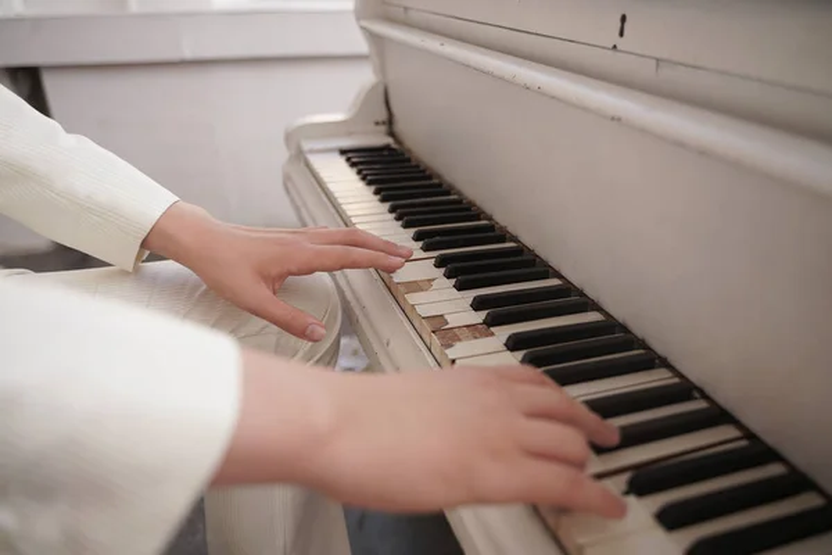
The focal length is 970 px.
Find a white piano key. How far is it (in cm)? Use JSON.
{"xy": [479, 292], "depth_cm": 79.1}
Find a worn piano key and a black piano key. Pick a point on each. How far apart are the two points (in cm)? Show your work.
Worn piano key: pixel (655, 502), depth ≈ 56.3 cm
Black piano key: pixel (699, 468), depth ≈ 57.9 cm
Offset in the image plane ≈ 3.5 cm
Depth offset = 57.9 − 56.3 = 1.6 cm
Distance = √(offset in the image plane² + depth offset²) = √(3.5² + 1.6²) = 3.8 cm
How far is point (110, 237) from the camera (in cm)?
81.5
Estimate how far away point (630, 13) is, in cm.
68.0
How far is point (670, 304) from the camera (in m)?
0.67
